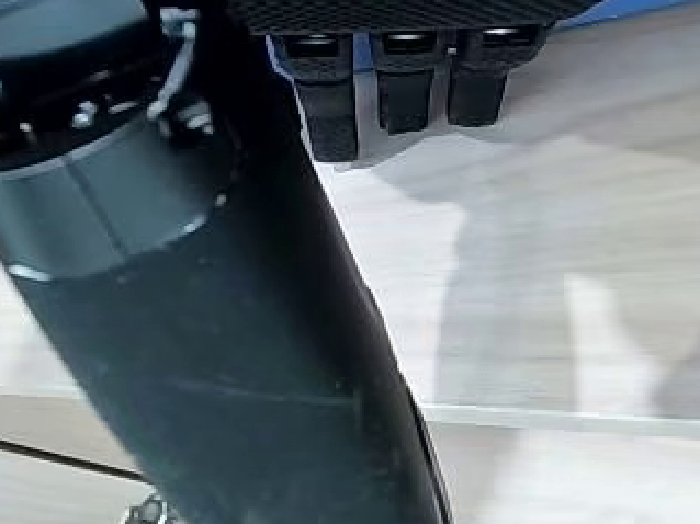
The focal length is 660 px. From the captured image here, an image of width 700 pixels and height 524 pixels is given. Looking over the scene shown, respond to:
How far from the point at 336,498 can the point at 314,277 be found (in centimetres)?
3.6

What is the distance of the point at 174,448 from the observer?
0.08 metres

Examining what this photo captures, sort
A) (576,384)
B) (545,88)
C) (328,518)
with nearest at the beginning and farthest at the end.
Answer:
(328,518) < (576,384) < (545,88)

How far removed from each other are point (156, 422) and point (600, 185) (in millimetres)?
101

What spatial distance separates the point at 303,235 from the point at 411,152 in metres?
0.10

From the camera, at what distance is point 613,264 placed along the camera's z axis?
0.427ft

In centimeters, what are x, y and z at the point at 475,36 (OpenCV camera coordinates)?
(2.2, -4.0, 11.5)

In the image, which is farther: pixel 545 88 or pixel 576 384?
pixel 545 88

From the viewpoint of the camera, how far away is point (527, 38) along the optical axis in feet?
0.37

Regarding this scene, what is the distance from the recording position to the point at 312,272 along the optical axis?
0.08m

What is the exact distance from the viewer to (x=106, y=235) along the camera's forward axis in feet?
0.21

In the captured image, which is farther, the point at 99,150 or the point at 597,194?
the point at 597,194

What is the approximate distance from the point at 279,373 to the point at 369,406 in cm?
1.7

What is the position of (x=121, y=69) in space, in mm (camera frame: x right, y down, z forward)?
(-22, -18, 62)

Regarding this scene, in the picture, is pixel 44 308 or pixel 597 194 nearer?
pixel 44 308

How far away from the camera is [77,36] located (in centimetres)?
5.9

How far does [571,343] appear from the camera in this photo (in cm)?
12.9

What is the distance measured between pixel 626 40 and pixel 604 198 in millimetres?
41

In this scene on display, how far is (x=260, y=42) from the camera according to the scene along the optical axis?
7.2 cm

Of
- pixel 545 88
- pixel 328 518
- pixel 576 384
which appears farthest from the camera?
pixel 545 88

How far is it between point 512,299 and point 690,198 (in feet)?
0.13

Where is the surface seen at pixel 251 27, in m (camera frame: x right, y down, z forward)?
(-0.011, -0.027, 0.074)

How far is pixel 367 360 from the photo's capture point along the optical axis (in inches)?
3.48
